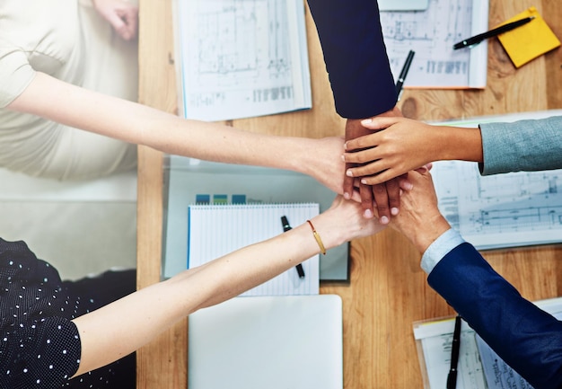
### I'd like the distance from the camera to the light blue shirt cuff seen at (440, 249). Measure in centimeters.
About 104cm

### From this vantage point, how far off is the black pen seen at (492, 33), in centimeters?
About 116cm

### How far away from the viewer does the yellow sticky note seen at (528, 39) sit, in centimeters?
About 117cm

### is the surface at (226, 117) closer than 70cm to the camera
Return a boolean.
False

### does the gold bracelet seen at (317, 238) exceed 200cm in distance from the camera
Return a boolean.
False

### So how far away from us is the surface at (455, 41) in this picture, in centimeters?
About 117cm

